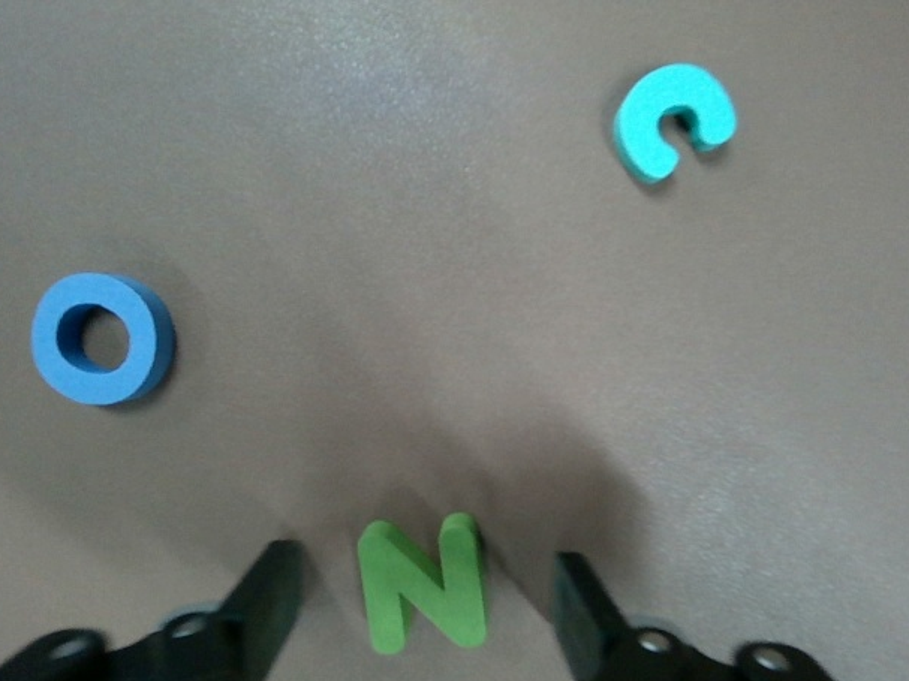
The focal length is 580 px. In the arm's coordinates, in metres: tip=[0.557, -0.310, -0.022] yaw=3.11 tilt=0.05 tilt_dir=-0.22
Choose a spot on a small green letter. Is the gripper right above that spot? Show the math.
Small green letter: at (403, 579)
Where the gripper would land: (426, 585)
Offset right in the picture ≈ -0.002 m
Offset up in the picture ≈ 0.012 m
Picture right, in the arm's axes = (cos(yaw), sin(yaw)) = (cos(3.11), sin(3.11)) = (-1.000, 0.032)
Picture up, in the arm's axes = (-sin(yaw), cos(yaw)) = (-0.032, -1.000)
Move = offset right × picture right + offset up × picture up = -0.002 × (-1.000, 0.032) + 0.012 × (-0.032, -1.000) = (0.002, -0.012) m
New position = tip + move = (0.557, -0.310) + (0.002, -0.012) = (0.559, -0.322) m
Distance to move = √(0.002² + (-0.012)²) = 0.012 m
Lined up (within 0.02 m)? 0.012 < 0.02, so yes
